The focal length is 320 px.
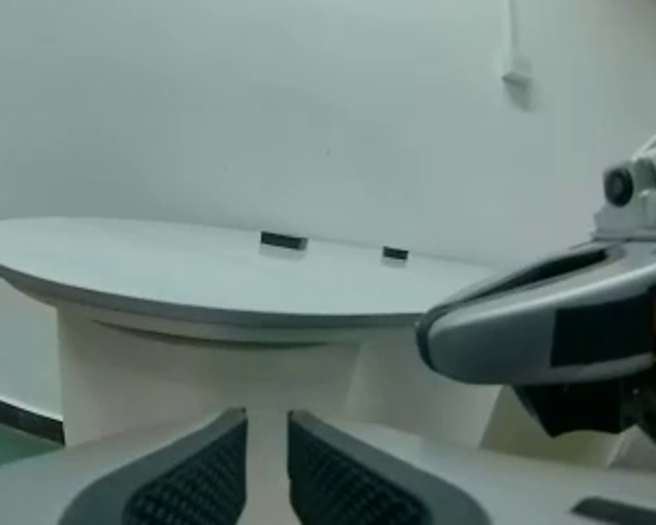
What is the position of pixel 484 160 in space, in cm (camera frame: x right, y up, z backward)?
(43.6, 27.4, -85.3)

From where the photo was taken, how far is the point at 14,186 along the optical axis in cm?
63.7

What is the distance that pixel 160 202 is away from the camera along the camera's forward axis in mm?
722

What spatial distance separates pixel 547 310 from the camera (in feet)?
0.31

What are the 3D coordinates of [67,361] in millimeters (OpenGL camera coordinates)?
(-252, -102, -252)

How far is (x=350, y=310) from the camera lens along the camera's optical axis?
0.633 ft

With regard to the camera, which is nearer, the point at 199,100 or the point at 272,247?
the point at 272,247

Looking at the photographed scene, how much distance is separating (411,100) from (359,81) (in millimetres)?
144

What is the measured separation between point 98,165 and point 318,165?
56.5 centimetres

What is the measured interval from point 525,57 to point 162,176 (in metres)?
1.07

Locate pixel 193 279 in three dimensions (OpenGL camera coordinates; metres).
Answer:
(-0.088, -0.012, -0.202)

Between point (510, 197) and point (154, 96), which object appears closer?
point (154, 96)

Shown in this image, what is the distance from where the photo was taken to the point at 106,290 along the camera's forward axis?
0.14 meters

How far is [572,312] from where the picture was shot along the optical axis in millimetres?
92

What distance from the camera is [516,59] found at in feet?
2.62

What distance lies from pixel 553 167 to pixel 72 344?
1.19 metres

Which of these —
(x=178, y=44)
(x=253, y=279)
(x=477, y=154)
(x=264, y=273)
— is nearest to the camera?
(x=253, y=279)

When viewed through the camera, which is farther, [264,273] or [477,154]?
[477,154]

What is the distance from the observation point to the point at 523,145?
34.25 inches

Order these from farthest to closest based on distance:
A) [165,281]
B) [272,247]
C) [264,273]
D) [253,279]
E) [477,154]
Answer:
[477,154] > [272,247] > [264,273] > [253,279] > [165,281]

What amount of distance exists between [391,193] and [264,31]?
1.731 feet

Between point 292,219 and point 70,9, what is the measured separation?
888 mm

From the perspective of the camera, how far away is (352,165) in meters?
0.79
